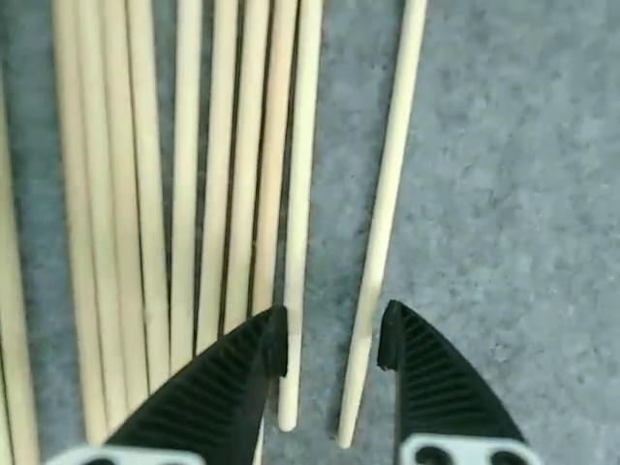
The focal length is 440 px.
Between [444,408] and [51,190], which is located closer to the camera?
[444,408]

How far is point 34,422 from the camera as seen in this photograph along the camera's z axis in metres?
0.142

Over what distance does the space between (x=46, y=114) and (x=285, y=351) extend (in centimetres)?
9.8

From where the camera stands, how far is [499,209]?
0.141 meters

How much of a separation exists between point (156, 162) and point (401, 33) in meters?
0.082

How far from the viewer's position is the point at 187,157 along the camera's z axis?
12.9cm

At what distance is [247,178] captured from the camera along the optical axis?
13.2 centimetres

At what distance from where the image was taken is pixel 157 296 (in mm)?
137

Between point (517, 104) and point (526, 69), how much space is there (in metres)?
0.011

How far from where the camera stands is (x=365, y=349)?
0.143m

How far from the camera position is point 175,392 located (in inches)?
3.64

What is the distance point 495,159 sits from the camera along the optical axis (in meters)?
0.138

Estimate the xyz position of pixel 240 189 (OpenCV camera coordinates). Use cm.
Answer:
(-2.5, -1.3, 13.3)

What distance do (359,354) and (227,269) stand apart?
0.051 metres

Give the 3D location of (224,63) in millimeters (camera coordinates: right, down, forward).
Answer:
(-28, -49, 126)

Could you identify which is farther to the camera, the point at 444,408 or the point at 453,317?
the point at 453,317

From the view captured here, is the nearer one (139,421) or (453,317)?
(139,421)

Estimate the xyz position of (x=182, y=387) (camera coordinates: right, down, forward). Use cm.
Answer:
(-3.0, 3.3, 9.4)

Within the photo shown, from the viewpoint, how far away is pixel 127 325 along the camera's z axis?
137mm

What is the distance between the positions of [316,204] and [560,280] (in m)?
0.085

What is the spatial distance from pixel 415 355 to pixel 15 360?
12.2 cm
